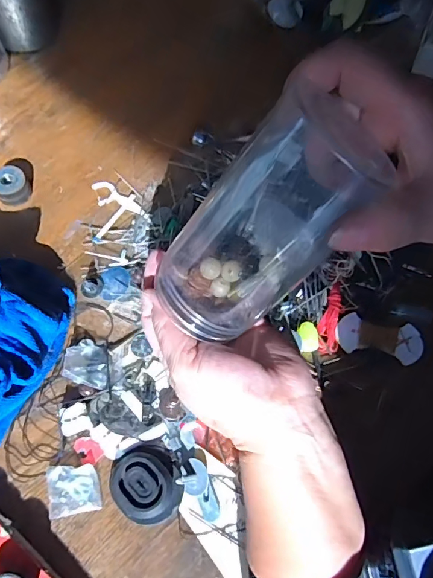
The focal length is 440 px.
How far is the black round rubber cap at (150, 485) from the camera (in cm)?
29.6
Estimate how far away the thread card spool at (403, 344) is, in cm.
33.8
